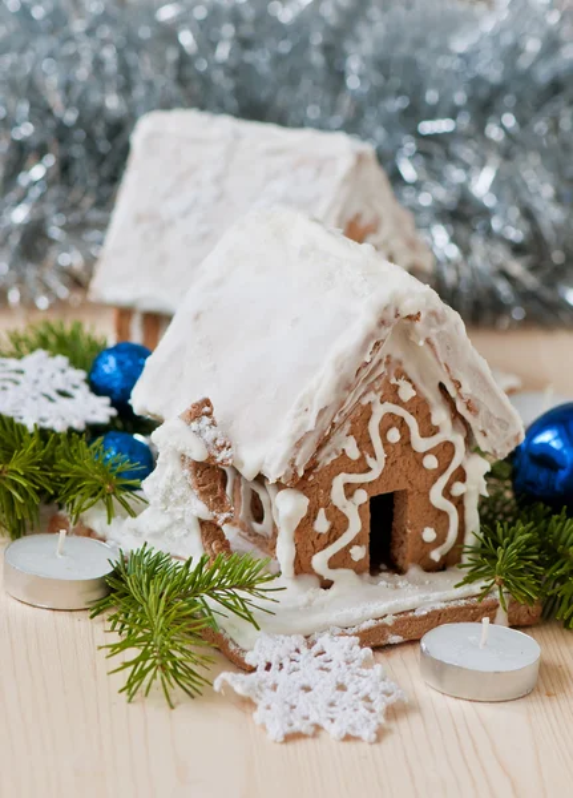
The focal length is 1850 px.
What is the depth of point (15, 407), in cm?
71.7
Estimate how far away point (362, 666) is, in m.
0.623
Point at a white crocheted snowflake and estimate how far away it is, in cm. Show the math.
Pixel: (314, 686)
Opposite edges: (221, 673), (403, 698)
Span in the image = √((403 - 221)² + (698 - 673)²) = 184 px
True span ≈ 6.0 cm
Distance from the camera = focal length × true span / span in the image = 1850 × 6.0 / 184 = 60.3 cm
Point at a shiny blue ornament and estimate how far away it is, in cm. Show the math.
Pixel: (118, 373)
Opposite edges: (105, 395), (133, 343)
Span in the image = √((133 - 105)² + (395 - 343)²) = 59 px
True span ≈ 2.4 cm
Distance from the camera = focal length × true span / span in the image = 1850 × 2.4 / 59 = 75.3 cm
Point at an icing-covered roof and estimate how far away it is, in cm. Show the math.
Pixel: (307, 342)
Opposite edges: (166, 334), (485, 363)
Span in the image = √((485 - 166)² + (363 - 334)²) = 320 px
True span ≈ 11.0 cm
Distance from the camera = focal length × true span / span in the image = 1850 × 11.0 / 320 = 63.6 cm
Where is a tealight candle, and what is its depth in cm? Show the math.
Pixel: (480, 661)
Opposite edges: (422, 656), (539, 666)
Span in the image = √((539 - 422)² + (666 - 656)²) = 117 px
True span ≈ 3.9 cm
Distance from the camera = focal length × true span / span in the image = 1850 × 3.9 / 117 = 61.7 cm
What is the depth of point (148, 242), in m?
0.890
